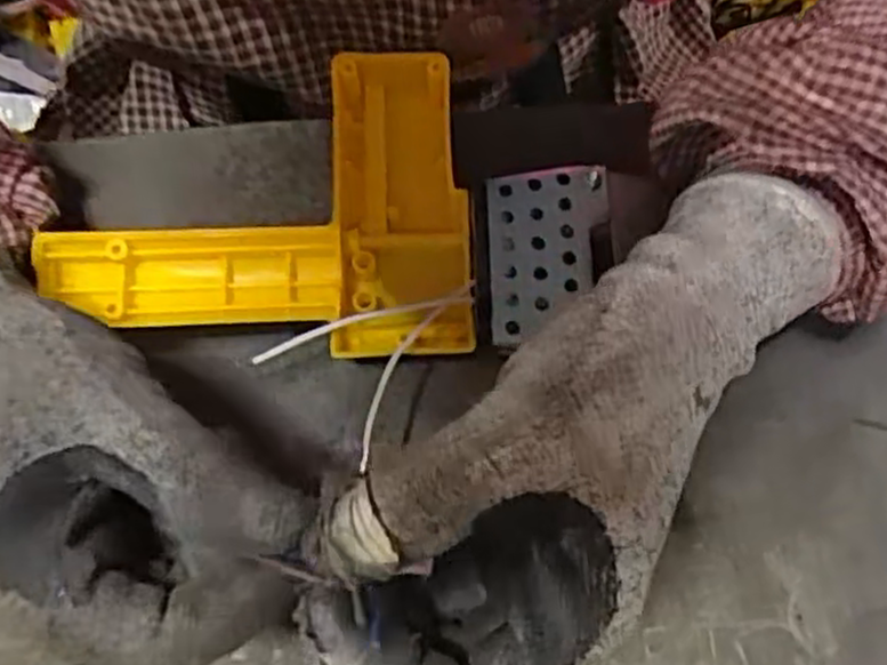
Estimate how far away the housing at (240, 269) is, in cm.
31.1
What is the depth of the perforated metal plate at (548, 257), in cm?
29.8
